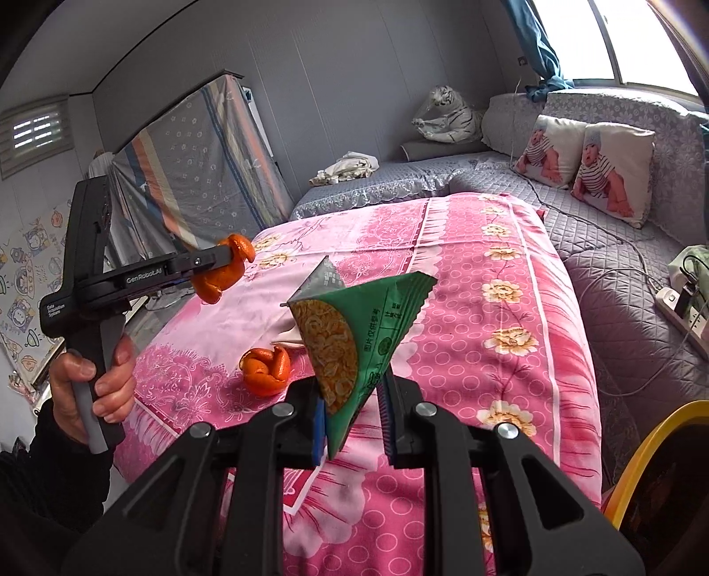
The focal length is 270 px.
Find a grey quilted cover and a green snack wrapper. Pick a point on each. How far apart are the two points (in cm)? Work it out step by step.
Grey quilted cover: pixel (397, 180), depth ≈ 145.9 cm
Green snack wrapper: pixel (353, 328), depth ≈ 9.2 cm
Gap in the image plane ≈ 67.2 cm
Depth gap = 145.9 - 9.2 = 136.7 cm
Total distance = √(gap in the image plane² + depth gap²) = √(67.2² + 136.7²) = 152.3 cm
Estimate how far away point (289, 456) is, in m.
0.065
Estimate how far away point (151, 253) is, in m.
2.195
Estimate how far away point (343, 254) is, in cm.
51.4
